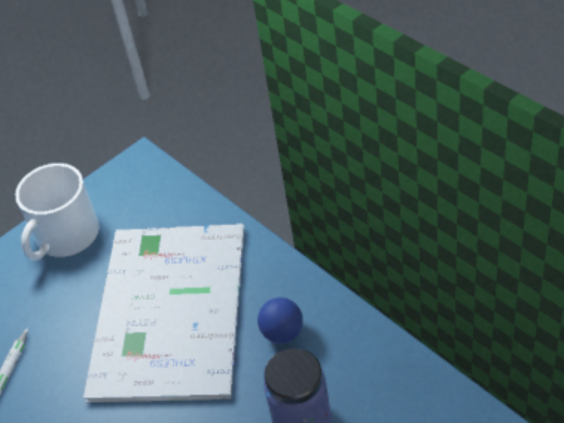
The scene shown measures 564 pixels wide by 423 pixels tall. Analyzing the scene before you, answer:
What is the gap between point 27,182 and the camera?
125.8 cm

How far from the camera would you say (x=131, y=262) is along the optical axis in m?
1.238

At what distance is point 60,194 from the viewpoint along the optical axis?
1304mm

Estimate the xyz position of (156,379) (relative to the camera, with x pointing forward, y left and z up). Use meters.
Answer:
(1.120, 0.144, -0.192)

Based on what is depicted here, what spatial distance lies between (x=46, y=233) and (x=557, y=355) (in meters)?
0.735

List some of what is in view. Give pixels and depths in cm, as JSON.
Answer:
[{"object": "book", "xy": [168, 316], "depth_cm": 117.6}, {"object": "mug", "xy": [61, 224], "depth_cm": 122.7}, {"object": "marker", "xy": [2, 379], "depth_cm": 114.2}]

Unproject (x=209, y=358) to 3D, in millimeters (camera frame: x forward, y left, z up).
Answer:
(1131, 85, -170)

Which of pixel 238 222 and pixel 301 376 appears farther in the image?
pixel 238 222

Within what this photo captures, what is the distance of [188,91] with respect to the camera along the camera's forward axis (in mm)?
2644

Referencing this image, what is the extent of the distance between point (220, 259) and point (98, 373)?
20.7cm

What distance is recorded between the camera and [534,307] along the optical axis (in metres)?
1.373

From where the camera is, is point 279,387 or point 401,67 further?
point 401,67

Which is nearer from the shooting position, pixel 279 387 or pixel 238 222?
pixel 279 387

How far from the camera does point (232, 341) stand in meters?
1.142

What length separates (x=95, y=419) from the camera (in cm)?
110.7

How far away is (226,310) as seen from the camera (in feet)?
3.846

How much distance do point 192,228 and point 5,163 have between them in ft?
4.674

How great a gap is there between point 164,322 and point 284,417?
0.229 meters
